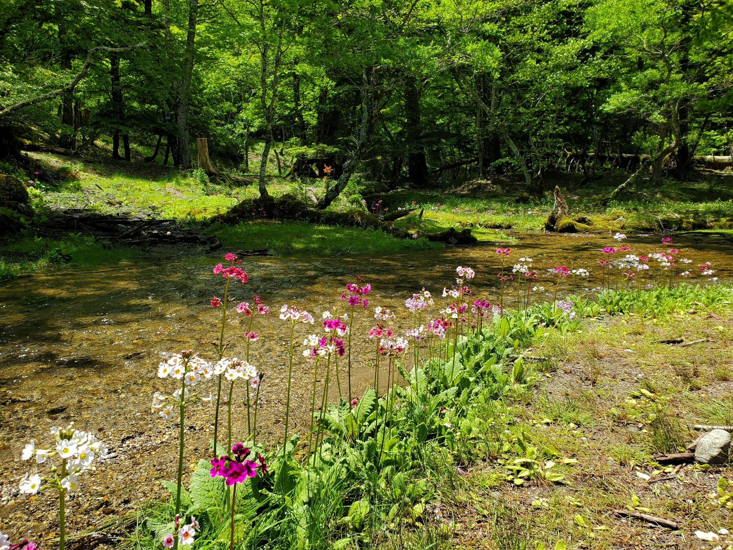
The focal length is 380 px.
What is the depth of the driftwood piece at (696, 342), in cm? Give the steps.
Edges: (681, 345), (710, 339)
True size ≈ 34.5 cm
Size in the image = √((710 - 681)² + (345 - 339)²) = 30 px
Distance = focal length · true size / size in the image = 380 · 34.5 / 30 = 437.0 cm
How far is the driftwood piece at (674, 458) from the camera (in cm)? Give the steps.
Edges: (654, 459), (694, 454)
True size ≈ 26.6 cm
Size in the image = √((694 - 654)² + (459 - 454)²) = 40 px
Distance = focal length · true size / size in the image = 380 · 26.6 / 40 = 252.7 cm
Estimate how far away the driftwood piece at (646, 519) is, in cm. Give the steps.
Edges: (616, 510), (677, 526)
True size ≈ 35.8 cm
Size in the image = √((677 - 616)² + (526 - 510)²) = 63 px
Distance = focal length · true size / size in the image = 380 · 35.8 / 63 = 215.9 cm
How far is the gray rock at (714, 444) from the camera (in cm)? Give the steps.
Edges: (695, 447), (729, 447)
True size ≈ 21.9 cm
Size in the image = 729 - 695 = 34 px
Distance = focal length · true size / size in the image = 380 · 21.9 / 34 = 244.8 cm
